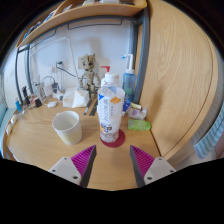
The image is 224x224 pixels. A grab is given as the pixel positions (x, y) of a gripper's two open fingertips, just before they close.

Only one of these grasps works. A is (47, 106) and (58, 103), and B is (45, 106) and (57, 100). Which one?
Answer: A

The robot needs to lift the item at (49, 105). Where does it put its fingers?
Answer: [[46, 108], [58, 102]]

